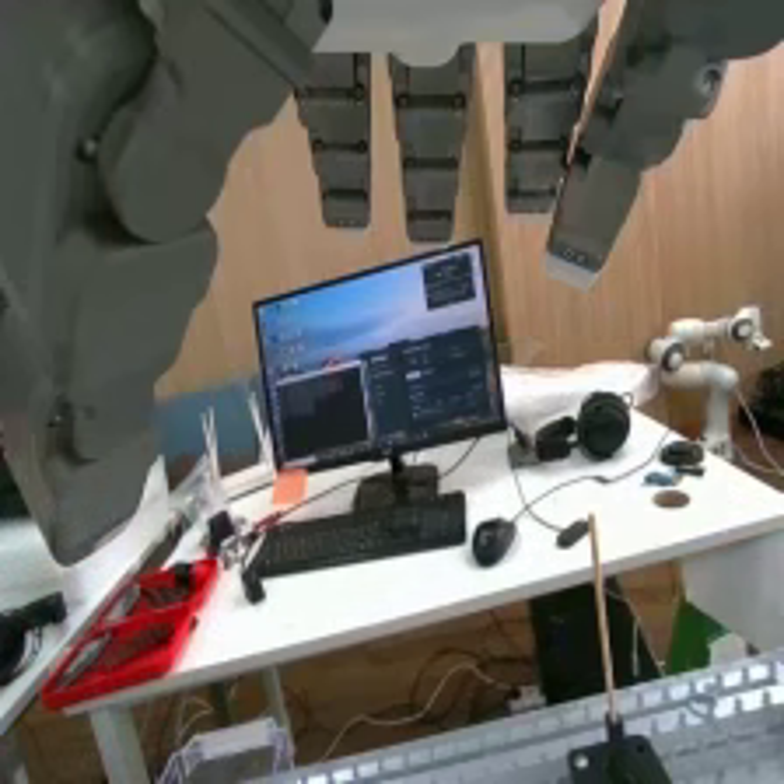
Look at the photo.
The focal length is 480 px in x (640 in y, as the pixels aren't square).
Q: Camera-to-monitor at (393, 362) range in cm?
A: 108.7 centimeters
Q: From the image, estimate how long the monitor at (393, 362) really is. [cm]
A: 53.0 centimeters
